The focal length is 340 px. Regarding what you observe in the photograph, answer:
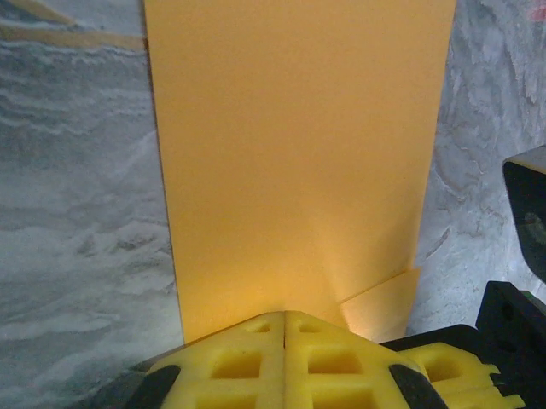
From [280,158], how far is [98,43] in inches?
1.69

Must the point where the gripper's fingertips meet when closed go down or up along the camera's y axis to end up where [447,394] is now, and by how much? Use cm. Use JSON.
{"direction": "down", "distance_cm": 1.8}

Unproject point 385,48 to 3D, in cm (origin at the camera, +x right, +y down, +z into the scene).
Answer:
(3.2, -4.6, 9.7)

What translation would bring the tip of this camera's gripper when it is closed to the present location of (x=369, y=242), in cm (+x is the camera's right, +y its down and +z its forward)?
(3.1, -2.2, 2.3)

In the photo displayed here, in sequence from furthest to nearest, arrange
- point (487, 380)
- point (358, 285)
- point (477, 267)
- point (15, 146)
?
1. point (477, 267)
2. point (358, 285)
3. point (487, 380)
4. point (15, 146)

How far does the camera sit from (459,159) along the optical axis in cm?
15.3

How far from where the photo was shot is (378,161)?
0.356 feet

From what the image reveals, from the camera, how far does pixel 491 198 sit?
199mm

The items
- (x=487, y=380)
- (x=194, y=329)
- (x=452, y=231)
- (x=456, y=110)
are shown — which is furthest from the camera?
(x=452, y=231)

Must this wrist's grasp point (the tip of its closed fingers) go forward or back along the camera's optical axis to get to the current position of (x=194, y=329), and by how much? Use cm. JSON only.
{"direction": "back", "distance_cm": 1.8}

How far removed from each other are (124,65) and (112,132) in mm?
11

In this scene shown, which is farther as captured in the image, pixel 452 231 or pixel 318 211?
pixel 452 231

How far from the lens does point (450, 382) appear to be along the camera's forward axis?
9.7 cm

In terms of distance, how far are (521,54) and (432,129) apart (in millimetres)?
100

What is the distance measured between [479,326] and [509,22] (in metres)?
0.141

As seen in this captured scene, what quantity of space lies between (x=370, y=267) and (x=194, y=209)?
7.6 centimetres

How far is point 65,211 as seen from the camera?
53mm

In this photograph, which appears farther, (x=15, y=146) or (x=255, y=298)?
(x=255, y=298)

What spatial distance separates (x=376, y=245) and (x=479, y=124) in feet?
0.299

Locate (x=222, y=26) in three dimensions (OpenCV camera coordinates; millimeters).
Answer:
(-10, -34, 63)

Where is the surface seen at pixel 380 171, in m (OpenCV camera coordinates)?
(0.034, -0.011, 0.110)

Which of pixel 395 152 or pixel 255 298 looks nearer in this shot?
pixel 255 298

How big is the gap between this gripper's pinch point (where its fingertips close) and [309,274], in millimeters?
17

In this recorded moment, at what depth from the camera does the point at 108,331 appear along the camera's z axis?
0.203 ft

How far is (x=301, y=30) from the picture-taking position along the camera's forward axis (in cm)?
7.5

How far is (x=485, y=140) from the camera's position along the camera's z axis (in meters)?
0.170

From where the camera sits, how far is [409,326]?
0.522ft
